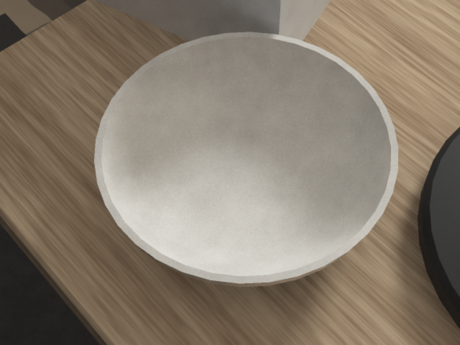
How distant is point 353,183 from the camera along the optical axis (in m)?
0.322

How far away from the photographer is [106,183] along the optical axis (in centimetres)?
30.1

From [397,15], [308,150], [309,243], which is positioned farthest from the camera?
[397,15]

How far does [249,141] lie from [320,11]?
9.3 centimetres

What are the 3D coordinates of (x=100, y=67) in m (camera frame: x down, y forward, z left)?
(-0.054, 0.376, 0.067)

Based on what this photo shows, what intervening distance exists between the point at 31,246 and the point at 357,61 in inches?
7.27

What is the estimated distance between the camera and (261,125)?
35.0 cm

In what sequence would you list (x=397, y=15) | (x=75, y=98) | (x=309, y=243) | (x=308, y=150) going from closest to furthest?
(x=309, y=243) < (x=308, y=150) < (x=75, y=98) < (x=397, y=15)

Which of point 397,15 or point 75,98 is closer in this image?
point 75,98

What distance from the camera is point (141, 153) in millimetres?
332

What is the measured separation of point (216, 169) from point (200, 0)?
0.084 metres

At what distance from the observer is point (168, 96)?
0.343 m

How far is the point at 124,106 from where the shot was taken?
0.327 meters

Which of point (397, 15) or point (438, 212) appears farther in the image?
point (397, 15)

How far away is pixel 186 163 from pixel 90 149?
0.157 feet

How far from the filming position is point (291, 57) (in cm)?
34.3

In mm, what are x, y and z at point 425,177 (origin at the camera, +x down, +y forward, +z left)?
(2, 337, -90)

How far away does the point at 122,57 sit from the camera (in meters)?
0.380

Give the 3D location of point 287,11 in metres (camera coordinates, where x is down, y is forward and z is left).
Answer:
(-0.074, 0.340, -0.026)

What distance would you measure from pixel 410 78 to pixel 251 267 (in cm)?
13.7

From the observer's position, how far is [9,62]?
1.244ft

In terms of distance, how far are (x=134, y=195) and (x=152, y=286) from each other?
4.0 cm
